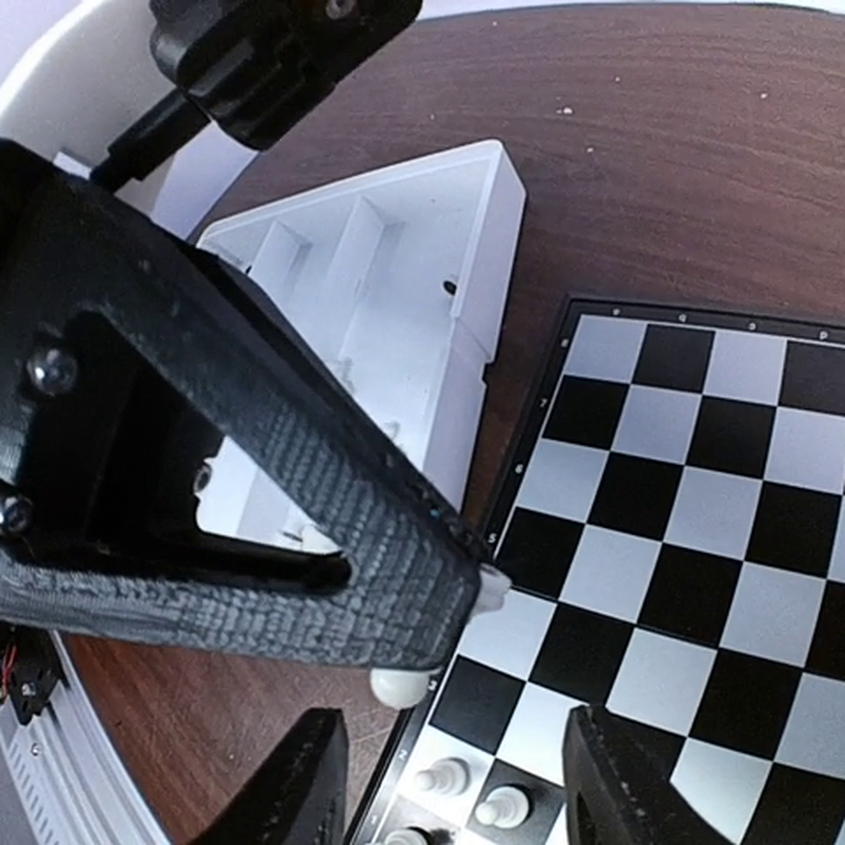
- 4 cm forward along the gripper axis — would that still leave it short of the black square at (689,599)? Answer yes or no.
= yes
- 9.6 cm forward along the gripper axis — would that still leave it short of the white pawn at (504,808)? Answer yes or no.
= no
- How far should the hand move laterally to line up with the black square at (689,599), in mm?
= right: 84
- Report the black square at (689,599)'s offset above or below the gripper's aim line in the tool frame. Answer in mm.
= down: 50
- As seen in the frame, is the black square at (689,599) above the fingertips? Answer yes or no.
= yes
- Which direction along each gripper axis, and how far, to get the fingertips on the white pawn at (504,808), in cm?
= right: 2, down: 11 and forward: 5
